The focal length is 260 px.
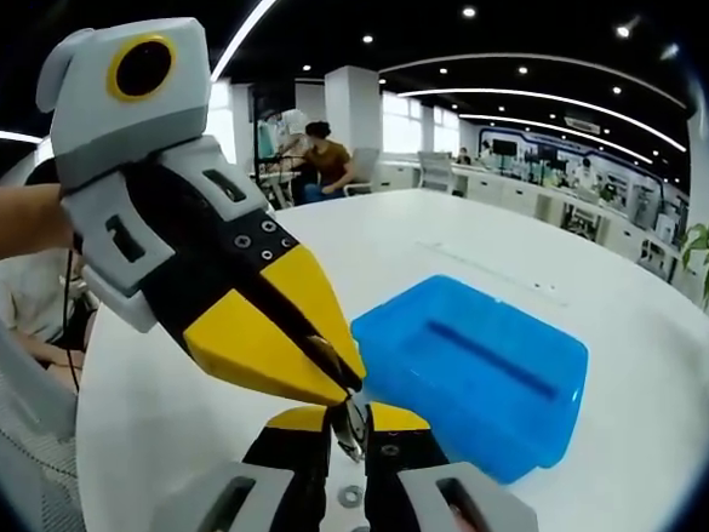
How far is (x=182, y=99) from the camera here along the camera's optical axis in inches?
2.62

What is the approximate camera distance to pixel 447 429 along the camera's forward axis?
5.18 inches

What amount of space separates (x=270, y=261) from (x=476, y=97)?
618.8 cm

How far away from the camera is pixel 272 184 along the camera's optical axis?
2130 mm

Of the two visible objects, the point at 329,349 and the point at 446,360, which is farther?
the point at 446,360

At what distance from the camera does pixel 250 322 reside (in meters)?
0.063

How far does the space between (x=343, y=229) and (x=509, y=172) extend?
524.3cm

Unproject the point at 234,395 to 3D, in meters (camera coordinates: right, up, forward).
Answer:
(-0.098, -0.106, 0.174)

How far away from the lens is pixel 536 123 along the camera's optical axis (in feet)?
13.614

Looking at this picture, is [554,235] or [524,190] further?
[524,190]

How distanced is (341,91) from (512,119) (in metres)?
4.239

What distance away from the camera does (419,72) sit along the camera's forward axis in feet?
11.414

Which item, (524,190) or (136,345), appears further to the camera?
(524,190)

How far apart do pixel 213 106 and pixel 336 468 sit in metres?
4.915

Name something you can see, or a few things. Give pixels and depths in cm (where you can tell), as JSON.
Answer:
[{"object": "tweezers", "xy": [346, 435]}, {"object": "white table", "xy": [501, 249], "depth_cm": 45.9}, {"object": "container", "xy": [489, 371], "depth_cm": 19.0}]

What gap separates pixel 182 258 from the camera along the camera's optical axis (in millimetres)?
64

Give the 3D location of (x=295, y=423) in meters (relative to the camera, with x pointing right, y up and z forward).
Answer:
(-0.021, -0.057, 0.078)

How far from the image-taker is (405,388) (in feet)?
0.505
